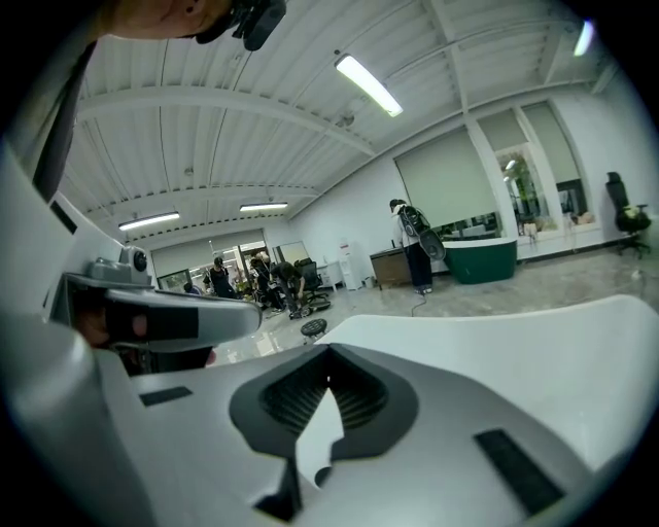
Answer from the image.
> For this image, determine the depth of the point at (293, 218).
The z-distance from the camera to the point at (293, 218) is 5.31 m.
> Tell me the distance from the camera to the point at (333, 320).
The camera is separated from the point at (333, 320) by 2.38 m.
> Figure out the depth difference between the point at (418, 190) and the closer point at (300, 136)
The depth offset of the point at (418, 190) relative to the point at (300, 136) is 0.69 m.
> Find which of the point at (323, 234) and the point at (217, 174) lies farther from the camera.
Between the point at (323, 234) and the point at (217, 174), the more distant from the lens is the point at (323, 234).
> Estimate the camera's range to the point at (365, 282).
The range from the camera to the point at (365, 282) is 3.78 m.
